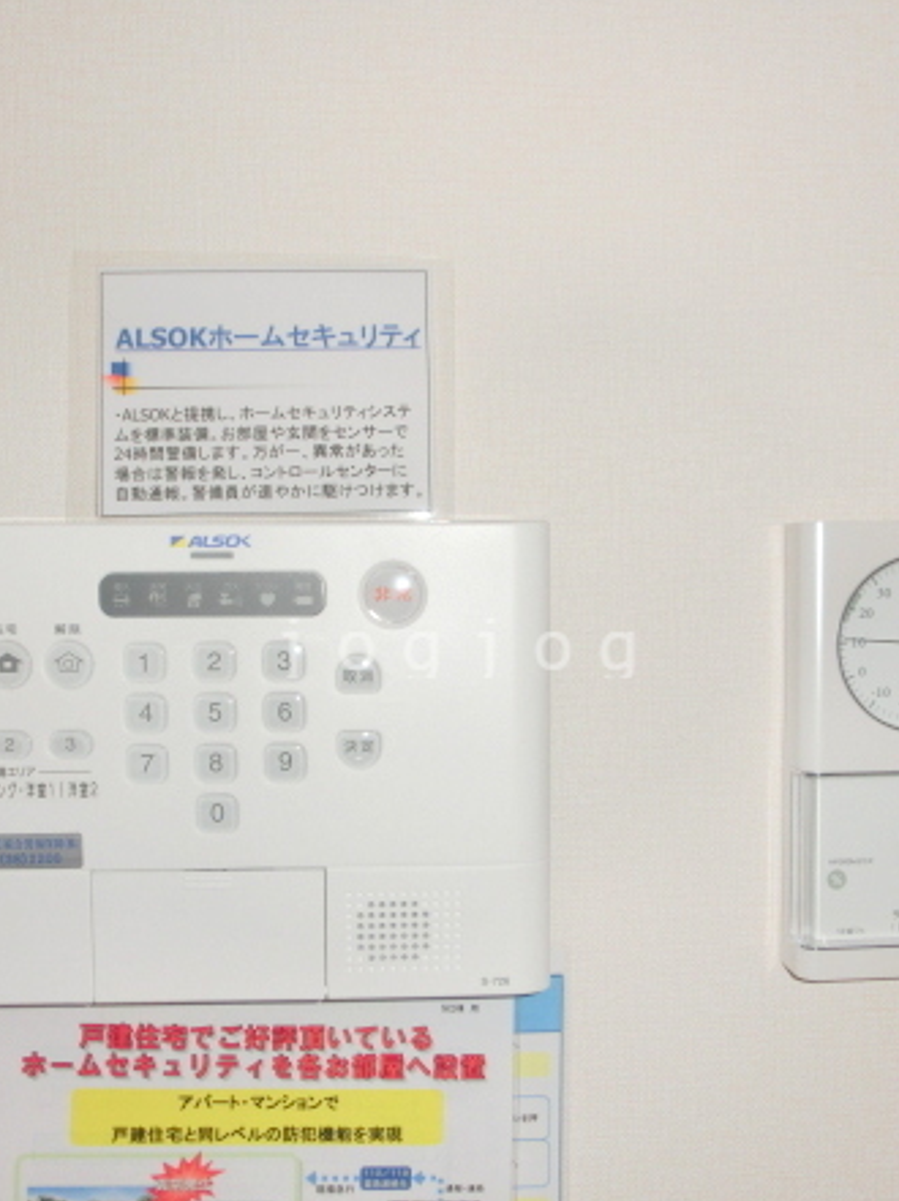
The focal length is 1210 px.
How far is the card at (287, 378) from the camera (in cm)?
46.9
